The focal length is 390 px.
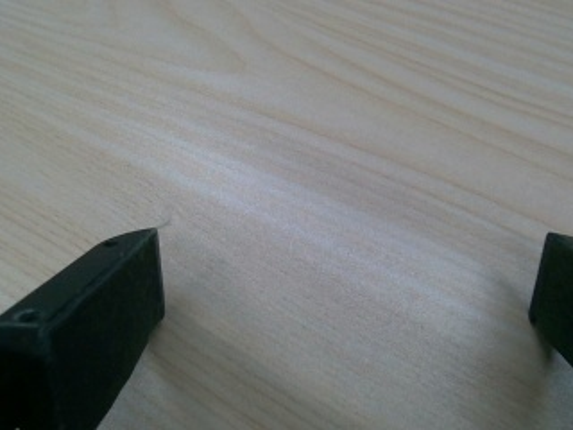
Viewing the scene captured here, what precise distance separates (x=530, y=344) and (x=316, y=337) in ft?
0.171

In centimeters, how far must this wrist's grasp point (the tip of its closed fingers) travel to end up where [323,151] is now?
2.8

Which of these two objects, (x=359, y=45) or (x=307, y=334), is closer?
(x=307, y=334)

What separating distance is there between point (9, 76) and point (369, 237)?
13.6 cm

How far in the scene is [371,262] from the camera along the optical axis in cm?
10.3

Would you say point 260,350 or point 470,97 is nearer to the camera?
point 260,350

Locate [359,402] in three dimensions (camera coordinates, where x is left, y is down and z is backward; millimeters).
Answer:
(-16, 42, -87)

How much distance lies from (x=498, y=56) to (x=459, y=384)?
0.114 m

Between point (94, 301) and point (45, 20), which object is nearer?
point (94, 301)

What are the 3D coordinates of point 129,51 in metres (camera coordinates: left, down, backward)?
(0.057, -0.060, -0.144)

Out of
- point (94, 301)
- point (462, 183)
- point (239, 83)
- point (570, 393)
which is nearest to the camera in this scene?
point (94, 301)

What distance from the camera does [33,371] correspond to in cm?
5.1

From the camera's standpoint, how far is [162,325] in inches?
3.85

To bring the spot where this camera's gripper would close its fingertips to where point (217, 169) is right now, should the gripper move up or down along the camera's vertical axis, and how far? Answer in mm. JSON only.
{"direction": "up", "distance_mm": 20}

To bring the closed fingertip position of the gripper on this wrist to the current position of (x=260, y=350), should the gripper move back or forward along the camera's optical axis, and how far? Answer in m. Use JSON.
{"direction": "back", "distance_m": 0.018}

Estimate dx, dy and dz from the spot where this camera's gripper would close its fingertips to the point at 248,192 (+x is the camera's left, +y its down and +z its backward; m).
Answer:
(0.026, -0.013, -0.003)

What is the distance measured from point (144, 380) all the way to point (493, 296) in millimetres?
88

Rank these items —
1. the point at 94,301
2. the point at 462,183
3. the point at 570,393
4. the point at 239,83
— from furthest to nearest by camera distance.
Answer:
the point at 239,83 > the point at 462,183 > the point at 570,393 > the point at 94,301

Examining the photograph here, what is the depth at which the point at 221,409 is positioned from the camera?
88mm

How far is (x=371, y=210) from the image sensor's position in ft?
0.360

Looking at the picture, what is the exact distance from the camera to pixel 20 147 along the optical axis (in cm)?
12.6

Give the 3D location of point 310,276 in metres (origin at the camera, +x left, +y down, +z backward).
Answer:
(-0.006, 0.016, -0.102)

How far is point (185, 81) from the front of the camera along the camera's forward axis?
136 millimetres

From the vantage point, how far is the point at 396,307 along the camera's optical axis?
0.097 metres

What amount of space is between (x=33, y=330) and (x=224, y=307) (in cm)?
5.2

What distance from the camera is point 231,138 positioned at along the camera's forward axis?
0.406 feet

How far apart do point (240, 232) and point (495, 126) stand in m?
0.088
